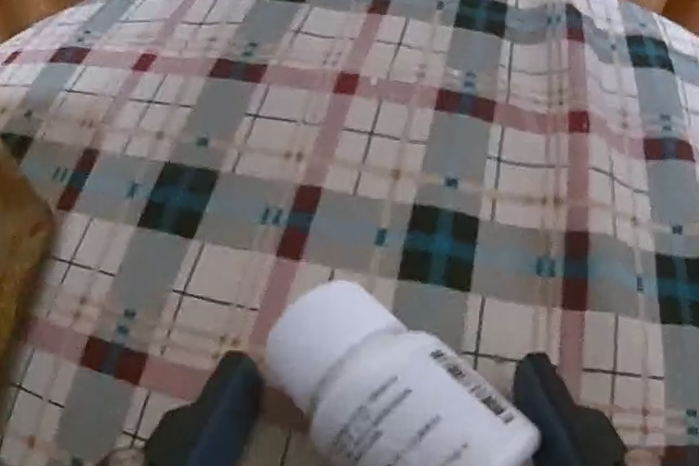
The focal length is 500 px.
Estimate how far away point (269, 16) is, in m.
0.185
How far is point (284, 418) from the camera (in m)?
0.118
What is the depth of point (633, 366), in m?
0.127
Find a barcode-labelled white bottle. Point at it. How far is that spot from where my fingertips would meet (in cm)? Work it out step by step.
Where the fingertips would meet: pixel (384, 366), depth ≈ 13.1 cm
Barcode-labelled white bottle: pixel (406, 420), depth ≈ 8.5 cm
Ahead = object depth − fingertip depth = 8.5 − 13.1 = -4.6 cm
Right of the fingertips ≈ 0.4 cm
Down from the fingertips ≈ -0.2 cm
Distance = √(ahead² + right² + down²) = √((-4.6)² + 0.4² + (-0.2)²) = 4.6 cm
